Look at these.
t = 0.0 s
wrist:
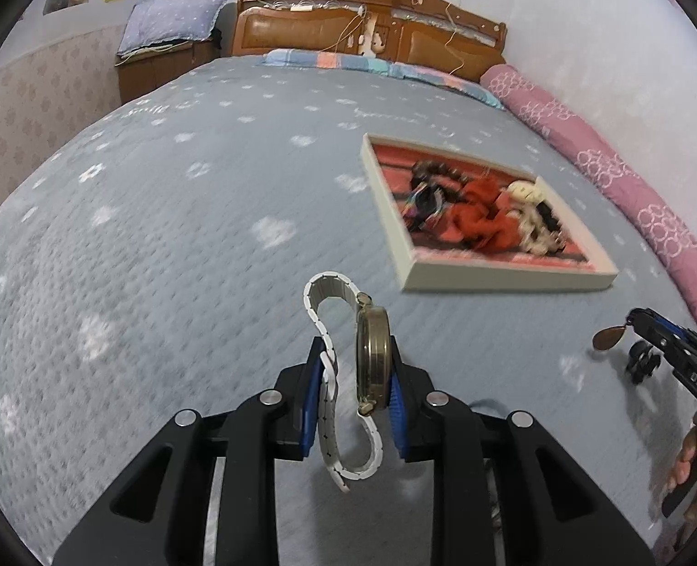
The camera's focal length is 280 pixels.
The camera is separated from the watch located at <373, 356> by 0.09 m.
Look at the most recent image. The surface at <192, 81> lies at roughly 0.69 m from the camera.
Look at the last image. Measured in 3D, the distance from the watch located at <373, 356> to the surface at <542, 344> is 0.20 m.
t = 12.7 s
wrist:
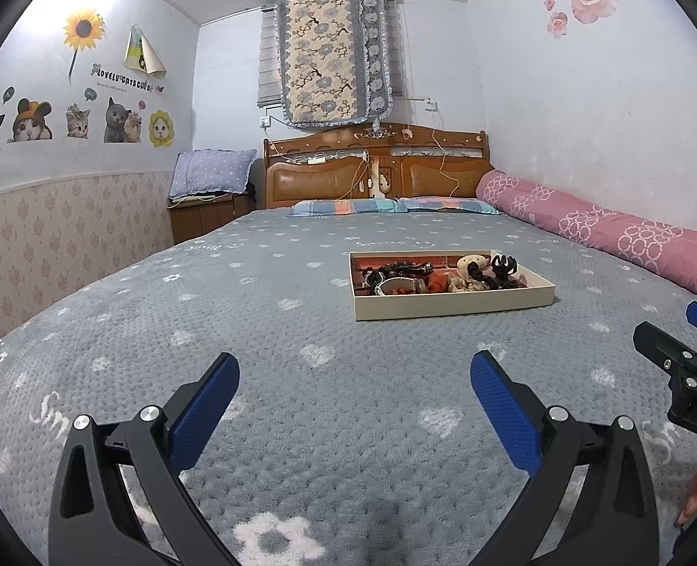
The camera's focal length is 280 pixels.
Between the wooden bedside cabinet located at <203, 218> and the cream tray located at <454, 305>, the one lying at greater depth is the wooden bedside cabinet.
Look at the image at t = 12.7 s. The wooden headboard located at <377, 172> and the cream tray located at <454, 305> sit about 1.78 m from each other.
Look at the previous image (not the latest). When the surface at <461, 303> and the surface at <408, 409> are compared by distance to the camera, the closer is the surface at <408, 409>.
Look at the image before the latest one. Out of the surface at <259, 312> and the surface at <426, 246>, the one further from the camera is the surface at <426, 246>.
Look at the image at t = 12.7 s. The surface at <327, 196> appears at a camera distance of 1.95 m.
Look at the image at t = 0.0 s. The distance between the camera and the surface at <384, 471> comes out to 0.13 m.
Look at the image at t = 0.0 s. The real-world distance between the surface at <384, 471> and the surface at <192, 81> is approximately 1.14 m.
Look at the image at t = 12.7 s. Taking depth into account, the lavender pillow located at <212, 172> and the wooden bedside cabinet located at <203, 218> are 0.34 m apart.
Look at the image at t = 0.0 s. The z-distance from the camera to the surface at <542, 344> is 0.20 m.
